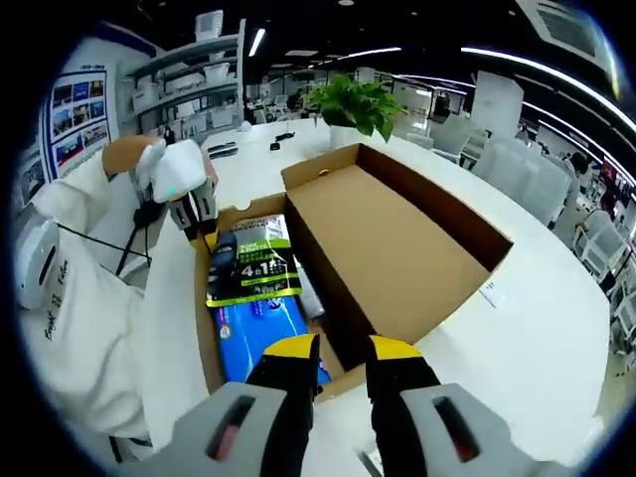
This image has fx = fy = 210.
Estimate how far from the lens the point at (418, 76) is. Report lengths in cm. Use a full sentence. The point at (418, 76) sits 373.6 cm from the camera.
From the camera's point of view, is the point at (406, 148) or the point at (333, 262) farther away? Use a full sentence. Comparing the point at (406, 148) and the point at (333, 262), the more distant object is the point at (406, 148).
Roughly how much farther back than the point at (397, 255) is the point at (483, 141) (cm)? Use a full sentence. Along the viewing axis, the point at (483, 141) lies beyond the point at (397, 255) by 204.0 cm.
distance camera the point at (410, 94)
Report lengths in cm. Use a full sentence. The camera is separated from the point at (410, 94) by 412.9 cm.
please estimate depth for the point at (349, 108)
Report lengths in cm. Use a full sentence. The estimated depth of the point at (349, 108) from the camera is 60.1 cm.
